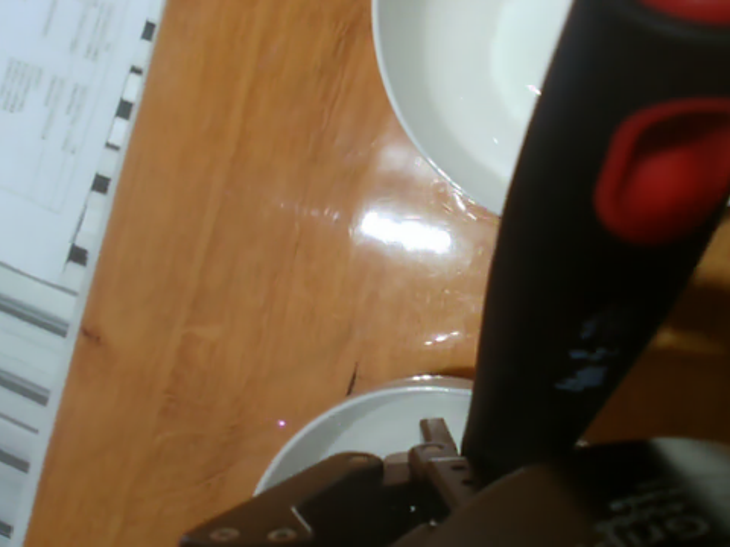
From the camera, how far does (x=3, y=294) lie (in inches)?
16.63

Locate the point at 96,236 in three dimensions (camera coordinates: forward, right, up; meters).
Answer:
(0.407, -0.159, 0.022)

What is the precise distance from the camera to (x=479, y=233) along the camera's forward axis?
35.7 centimetres

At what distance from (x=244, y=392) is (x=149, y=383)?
0.059 metres

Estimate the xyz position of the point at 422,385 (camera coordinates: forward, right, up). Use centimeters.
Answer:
(29.5, 2.5, -4.8)

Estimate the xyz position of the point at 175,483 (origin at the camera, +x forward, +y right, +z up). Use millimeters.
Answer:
(401, -110, -123)

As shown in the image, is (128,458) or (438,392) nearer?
(438,392)

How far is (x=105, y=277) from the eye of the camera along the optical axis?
1.332ft

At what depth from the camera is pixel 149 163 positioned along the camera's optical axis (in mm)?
397

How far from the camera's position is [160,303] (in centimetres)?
39.9

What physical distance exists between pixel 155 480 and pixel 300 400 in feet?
0.337

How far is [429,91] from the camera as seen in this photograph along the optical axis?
12.71 inches

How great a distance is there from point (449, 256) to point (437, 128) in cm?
7.5

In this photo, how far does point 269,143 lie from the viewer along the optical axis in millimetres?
381

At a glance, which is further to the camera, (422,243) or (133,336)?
(133,336)

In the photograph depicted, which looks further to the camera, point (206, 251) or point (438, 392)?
point (206, 251)

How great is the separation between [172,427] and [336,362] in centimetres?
10.7

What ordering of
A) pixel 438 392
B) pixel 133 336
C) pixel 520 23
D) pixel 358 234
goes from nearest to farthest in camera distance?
1. pixel 438 392
2. pixel 520 23
3. pixel 358 234
4. pixel 133 336

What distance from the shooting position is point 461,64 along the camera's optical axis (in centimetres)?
33.7

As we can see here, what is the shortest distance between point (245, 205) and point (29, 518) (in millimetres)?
238

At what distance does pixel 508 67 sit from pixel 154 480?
0.303 m

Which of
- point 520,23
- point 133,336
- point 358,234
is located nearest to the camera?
point 520,23

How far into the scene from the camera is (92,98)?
40.4 centimetres
